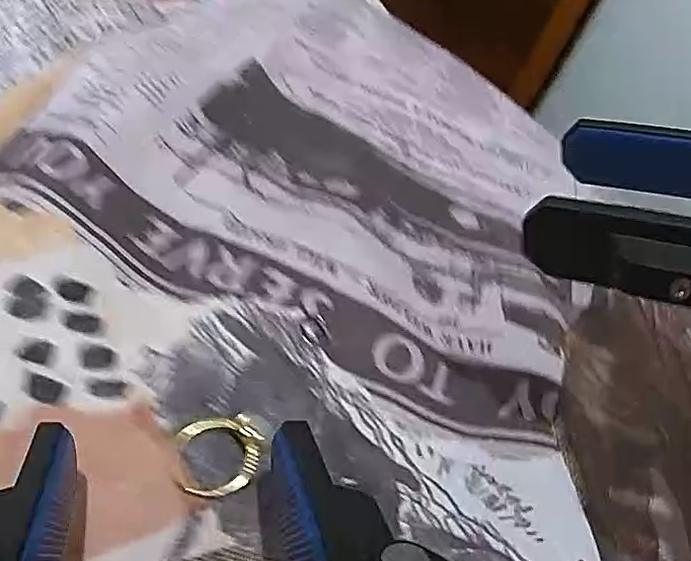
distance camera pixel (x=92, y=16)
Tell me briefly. It's roughly 0.248 m from the lens.
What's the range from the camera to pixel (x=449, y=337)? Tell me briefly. Depth: 0.194 m.
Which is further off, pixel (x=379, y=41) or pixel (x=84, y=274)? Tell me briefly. Pixel (x=379, y=41) is the farther one.
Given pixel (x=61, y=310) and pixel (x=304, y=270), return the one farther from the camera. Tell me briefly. Probably pixel (x=304, y=270).
